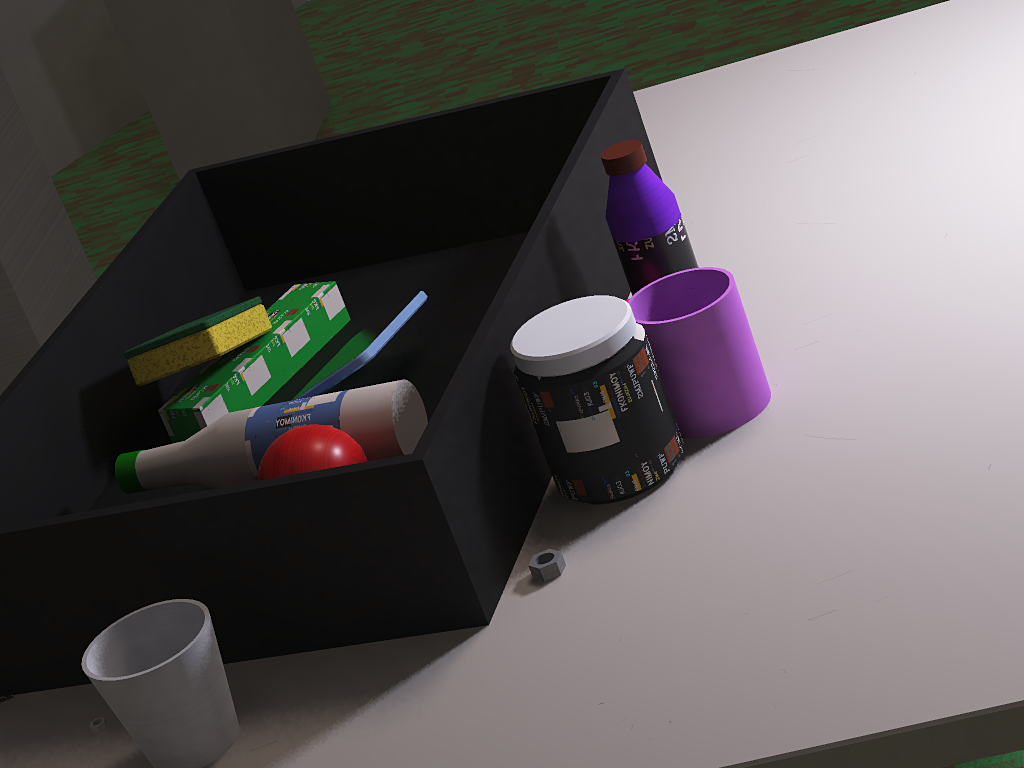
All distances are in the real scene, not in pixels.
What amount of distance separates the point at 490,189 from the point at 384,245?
0.370ft

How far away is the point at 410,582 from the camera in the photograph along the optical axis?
57.12 inches

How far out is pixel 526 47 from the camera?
5.265 m

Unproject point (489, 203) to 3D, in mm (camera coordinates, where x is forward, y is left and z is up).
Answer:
(1985, 19, 150)

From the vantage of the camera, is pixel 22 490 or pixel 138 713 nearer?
pixel 138 713

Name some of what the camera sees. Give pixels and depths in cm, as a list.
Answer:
- cup (170,694): 138.6 cm
- bottle (253,431): 167.9 cm

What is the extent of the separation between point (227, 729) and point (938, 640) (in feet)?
1.402

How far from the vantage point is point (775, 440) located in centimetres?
153.8

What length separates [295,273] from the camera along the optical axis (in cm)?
206.5

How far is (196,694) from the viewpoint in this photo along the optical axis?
4.579ft

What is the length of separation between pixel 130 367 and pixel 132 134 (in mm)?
3983

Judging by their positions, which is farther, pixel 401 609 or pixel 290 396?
pixel 290 396

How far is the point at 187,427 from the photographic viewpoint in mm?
1811

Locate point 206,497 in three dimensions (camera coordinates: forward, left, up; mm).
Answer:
(1456, 186, -69)

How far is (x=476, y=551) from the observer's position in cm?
145.5

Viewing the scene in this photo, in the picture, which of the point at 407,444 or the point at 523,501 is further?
the point at 407,444

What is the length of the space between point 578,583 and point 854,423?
212 mm

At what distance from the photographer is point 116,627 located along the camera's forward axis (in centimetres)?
144.0
